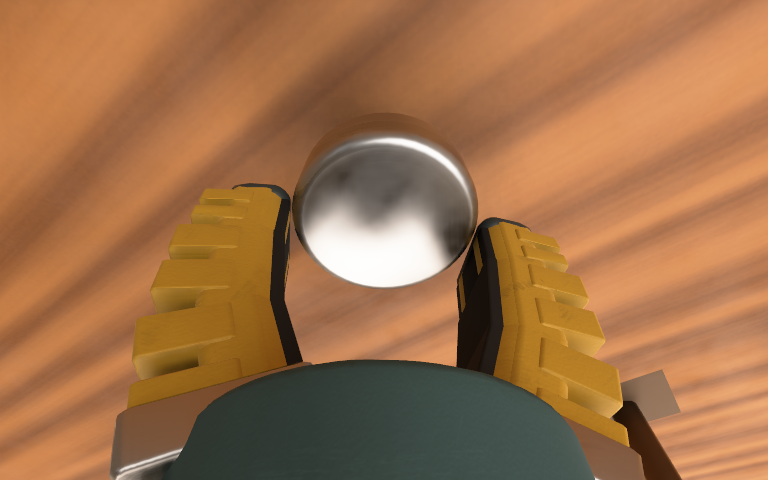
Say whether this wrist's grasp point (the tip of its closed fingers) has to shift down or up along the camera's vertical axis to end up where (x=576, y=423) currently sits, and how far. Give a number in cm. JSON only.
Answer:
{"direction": "down", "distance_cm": 2.5}

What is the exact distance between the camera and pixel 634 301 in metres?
0.205

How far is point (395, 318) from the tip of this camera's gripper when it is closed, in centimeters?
10.3

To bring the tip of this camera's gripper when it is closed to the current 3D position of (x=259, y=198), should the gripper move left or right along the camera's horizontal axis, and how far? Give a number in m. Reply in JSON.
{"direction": "left", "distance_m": 0.035}

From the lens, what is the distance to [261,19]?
12.3 centimetres

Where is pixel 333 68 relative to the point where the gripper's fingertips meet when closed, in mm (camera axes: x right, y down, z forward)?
(-18, -69, 14)

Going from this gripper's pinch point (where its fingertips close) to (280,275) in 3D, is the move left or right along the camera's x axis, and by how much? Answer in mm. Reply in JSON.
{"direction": "left", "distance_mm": 23}

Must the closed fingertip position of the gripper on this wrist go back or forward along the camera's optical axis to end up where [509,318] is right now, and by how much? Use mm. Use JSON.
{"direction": "back", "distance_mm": 36}

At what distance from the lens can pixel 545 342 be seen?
7.6 centimetres

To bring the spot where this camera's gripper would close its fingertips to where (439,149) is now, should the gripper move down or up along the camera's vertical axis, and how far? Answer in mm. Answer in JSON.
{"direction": "up", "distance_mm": 31}

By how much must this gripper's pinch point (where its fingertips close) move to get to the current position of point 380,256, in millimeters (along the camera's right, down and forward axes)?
(0, 0, 2)

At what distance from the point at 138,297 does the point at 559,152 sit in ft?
0.751

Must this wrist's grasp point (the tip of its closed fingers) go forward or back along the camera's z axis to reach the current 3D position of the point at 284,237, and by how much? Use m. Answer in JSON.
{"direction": "back", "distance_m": 0.024}

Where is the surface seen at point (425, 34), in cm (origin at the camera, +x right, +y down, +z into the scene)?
(1.5, -7.2, 12.6)

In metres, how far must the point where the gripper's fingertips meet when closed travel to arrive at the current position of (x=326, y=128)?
0.062

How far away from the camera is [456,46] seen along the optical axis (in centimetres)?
12.8

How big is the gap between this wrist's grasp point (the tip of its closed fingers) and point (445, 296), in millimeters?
95

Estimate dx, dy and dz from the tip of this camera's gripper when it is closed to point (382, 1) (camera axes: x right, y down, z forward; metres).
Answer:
(0.001, -0.086, 0.002)

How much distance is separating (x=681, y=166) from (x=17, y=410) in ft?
1.484
